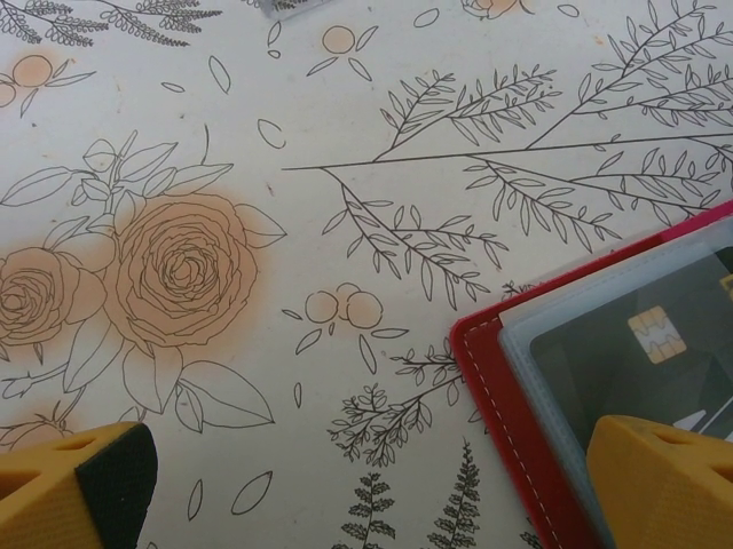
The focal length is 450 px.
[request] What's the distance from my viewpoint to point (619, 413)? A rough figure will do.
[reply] 10 centimeters.
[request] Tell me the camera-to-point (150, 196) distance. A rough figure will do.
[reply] 12 centimeters.
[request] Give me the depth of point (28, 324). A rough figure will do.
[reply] 12 centimeters.
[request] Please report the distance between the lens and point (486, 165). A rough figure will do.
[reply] 12 centimeters.
